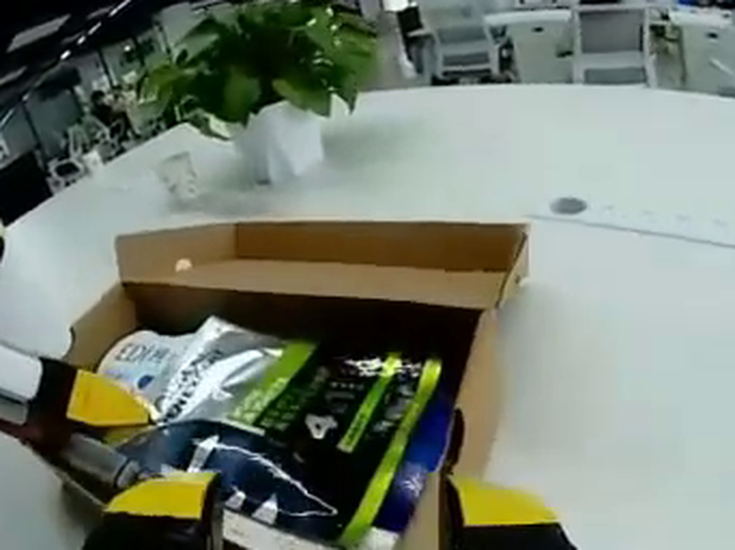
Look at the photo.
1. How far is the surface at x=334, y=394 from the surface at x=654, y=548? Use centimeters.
18.5 cm
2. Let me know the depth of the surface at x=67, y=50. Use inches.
180.7 in
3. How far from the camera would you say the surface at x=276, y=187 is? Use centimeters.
69.5 cm
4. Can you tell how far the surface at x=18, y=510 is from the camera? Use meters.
0.244 m
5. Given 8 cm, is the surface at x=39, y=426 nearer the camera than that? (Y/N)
N
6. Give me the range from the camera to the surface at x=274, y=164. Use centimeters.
69.4 cm
